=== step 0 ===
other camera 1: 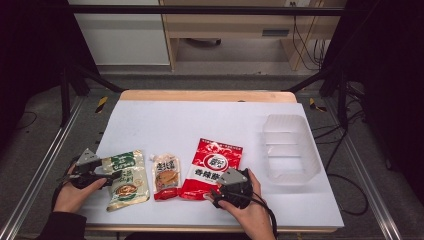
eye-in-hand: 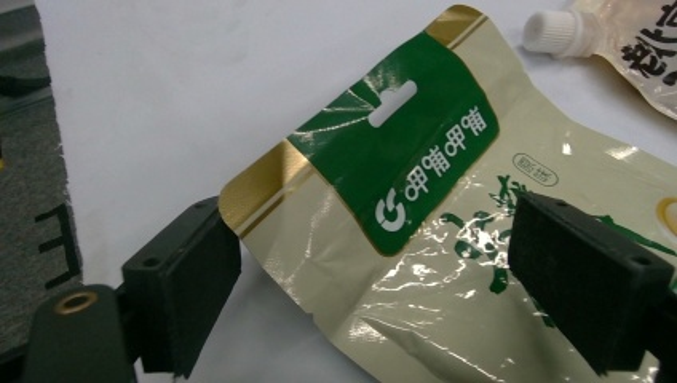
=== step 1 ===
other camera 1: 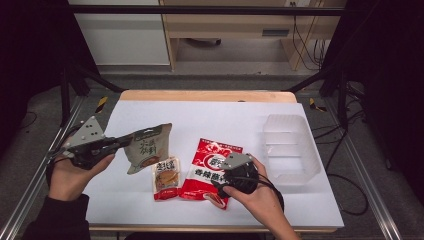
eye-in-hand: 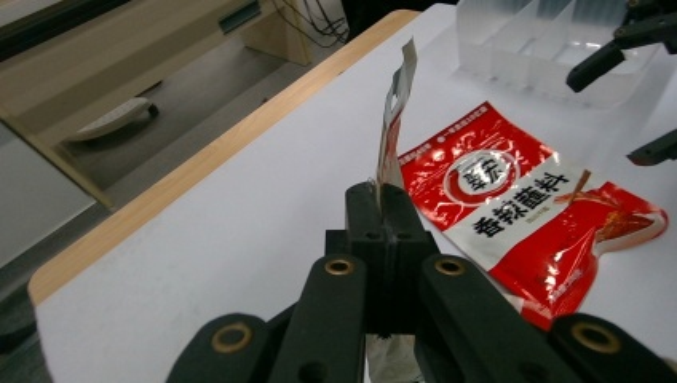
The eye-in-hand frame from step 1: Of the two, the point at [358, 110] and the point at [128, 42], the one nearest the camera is the point at [358, 110].
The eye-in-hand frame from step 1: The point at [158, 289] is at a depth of thirty-seven centimetres.
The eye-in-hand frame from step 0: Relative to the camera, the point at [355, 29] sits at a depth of seventeen centimetres.
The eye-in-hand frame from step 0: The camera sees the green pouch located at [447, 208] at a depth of twelve centimetres.
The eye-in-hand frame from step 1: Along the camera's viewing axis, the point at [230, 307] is thirty-four centimetres out.
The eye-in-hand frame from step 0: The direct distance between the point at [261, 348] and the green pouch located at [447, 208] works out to eight centimetres.
